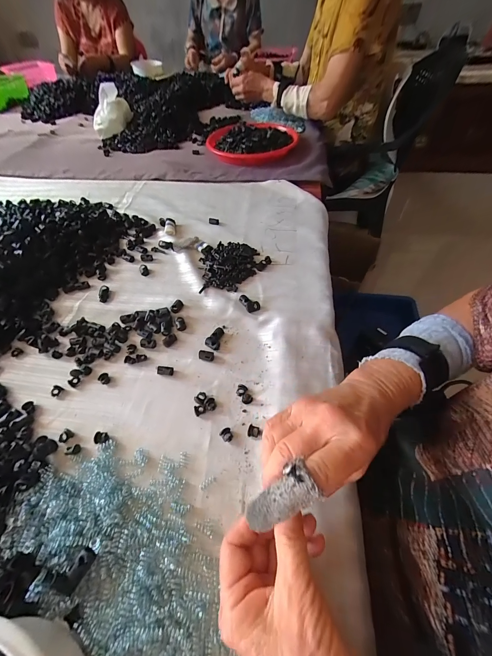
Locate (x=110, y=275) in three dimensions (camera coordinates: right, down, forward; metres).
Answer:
(-0.231, -0.089, 0.460)

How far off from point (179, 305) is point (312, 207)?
32.0cm

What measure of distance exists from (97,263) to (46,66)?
139.7cm

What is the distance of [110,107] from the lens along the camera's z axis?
0.77m

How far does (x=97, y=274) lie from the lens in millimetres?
448

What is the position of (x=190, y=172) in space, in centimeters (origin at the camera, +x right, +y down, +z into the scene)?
(-13.1, -36.7, 63.6)

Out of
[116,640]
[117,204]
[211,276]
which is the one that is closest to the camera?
[116,640]

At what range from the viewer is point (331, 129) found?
61.9 centimetres

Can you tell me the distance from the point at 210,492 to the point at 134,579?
0.08m

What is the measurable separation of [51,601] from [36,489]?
87mm

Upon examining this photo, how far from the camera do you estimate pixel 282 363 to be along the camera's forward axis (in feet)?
1.12

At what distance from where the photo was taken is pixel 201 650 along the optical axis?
19.8 centimetres

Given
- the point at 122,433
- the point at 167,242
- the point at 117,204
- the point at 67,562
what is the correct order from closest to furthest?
1. the point at 67,562
2. the point at 122,433
3. the point at 167,242
4. the point at 117,204

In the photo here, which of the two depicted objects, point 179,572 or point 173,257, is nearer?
point 179,572

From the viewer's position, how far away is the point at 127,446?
0.966 ft

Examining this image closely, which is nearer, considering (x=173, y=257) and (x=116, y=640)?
(x=116, y=640)

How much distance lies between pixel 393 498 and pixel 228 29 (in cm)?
130.9

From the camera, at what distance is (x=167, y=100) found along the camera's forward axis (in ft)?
2.48

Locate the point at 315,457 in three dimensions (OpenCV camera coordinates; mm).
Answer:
(46, 85, 177)

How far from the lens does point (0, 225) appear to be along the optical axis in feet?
1.50

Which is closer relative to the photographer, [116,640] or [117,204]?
[116,640]

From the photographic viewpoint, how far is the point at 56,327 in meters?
0.39

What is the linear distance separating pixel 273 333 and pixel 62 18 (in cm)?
181.4
